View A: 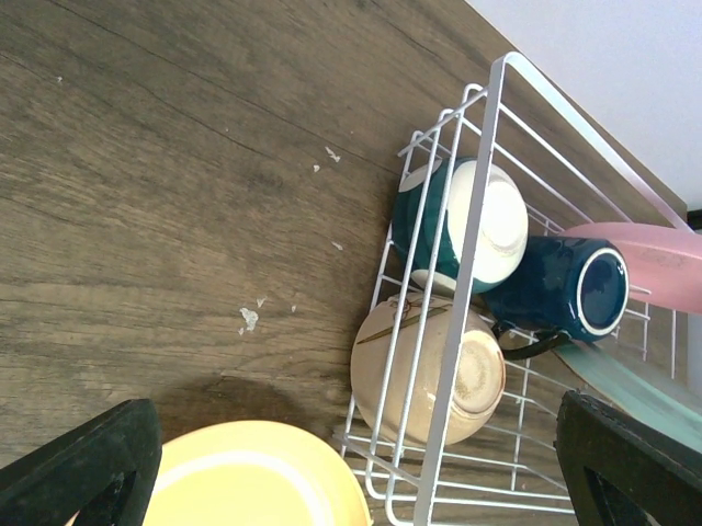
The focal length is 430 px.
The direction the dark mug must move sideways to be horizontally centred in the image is left.
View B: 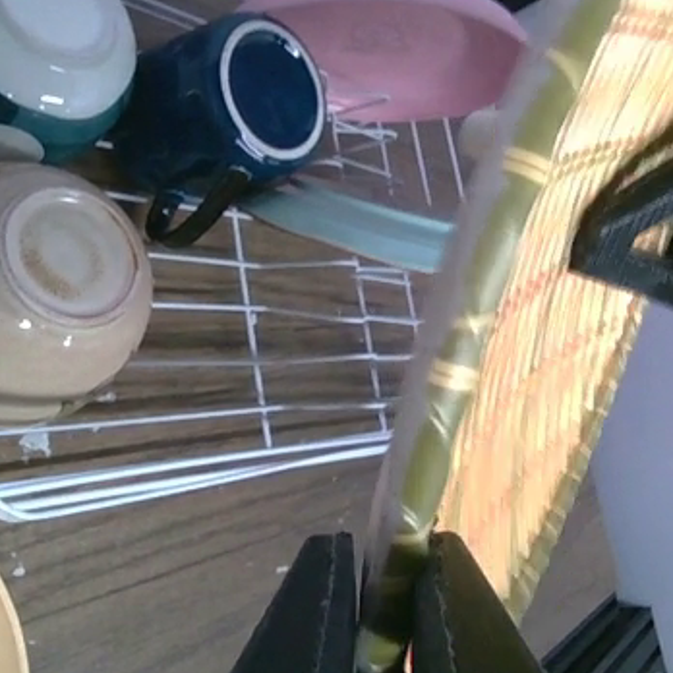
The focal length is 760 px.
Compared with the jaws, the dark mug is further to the left in the image.
